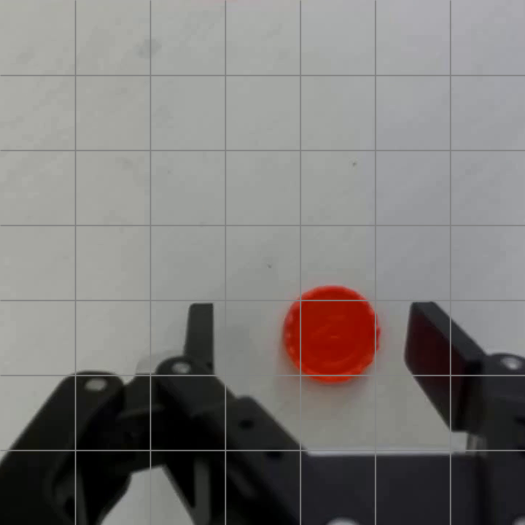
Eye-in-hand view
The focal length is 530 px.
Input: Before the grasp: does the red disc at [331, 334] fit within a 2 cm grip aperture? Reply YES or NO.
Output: NO
